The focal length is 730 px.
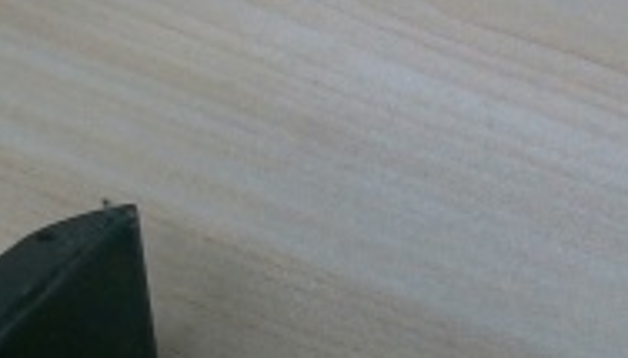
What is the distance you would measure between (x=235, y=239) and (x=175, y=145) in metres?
0.019

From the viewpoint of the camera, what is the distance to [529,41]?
0.117 metres

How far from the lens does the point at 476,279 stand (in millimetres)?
100

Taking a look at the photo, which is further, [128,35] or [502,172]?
[128,35]

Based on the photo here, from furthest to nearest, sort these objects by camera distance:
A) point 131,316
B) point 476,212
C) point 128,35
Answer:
point 128,35 > point 476,212 > point 131,316

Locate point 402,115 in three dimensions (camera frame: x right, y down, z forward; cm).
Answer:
(1.4, -1.0, 11.4)

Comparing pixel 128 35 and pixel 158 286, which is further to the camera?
pixel 128 35

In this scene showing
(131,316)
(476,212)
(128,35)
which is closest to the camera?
(131,316)

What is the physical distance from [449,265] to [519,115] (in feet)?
0.091

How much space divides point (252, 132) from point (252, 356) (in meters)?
0.036

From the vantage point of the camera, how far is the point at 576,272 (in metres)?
0.098

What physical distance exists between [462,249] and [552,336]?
0.018 metres

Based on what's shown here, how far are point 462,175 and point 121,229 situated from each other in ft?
0.166

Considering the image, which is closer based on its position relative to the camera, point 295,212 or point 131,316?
point 131,316

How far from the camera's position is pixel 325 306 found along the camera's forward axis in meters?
0.102

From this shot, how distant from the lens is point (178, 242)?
0.110m

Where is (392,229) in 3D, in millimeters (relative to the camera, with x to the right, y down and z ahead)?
(12, 7, 106)

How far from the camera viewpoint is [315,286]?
10.4 centimetres

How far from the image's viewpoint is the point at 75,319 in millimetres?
73

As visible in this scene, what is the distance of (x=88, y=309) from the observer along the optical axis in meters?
0.075

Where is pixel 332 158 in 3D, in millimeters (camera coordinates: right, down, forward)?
(3, -3, 113)

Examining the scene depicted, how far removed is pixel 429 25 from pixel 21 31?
7.0 cm

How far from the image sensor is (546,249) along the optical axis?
0.100 meters
